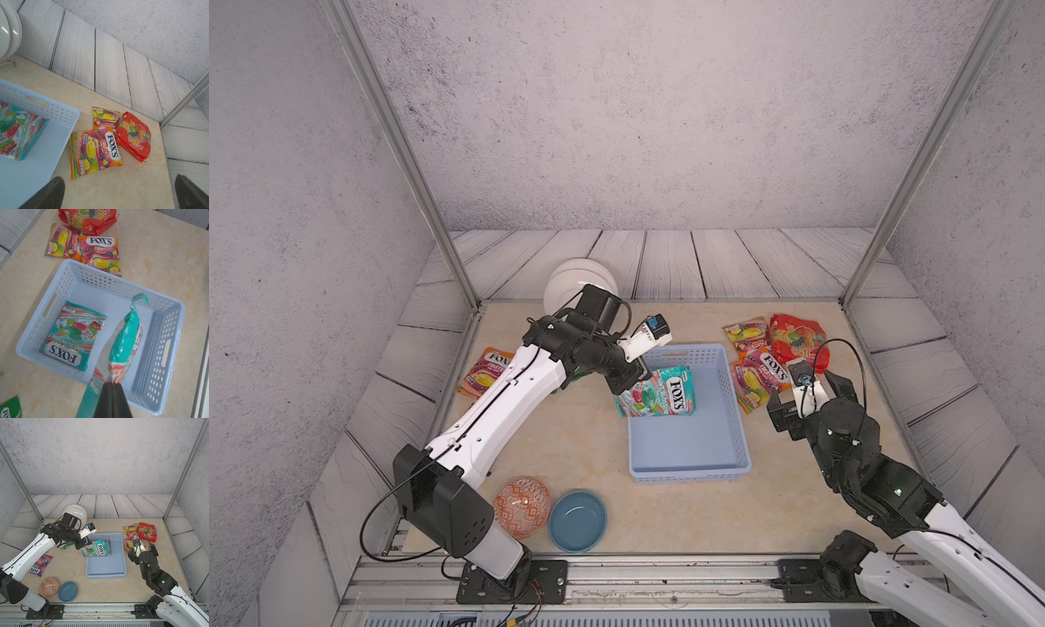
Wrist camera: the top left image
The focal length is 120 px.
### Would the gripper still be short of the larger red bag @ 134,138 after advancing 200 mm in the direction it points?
Yep.

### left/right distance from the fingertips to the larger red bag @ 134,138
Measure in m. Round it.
Right: 0.05 m.

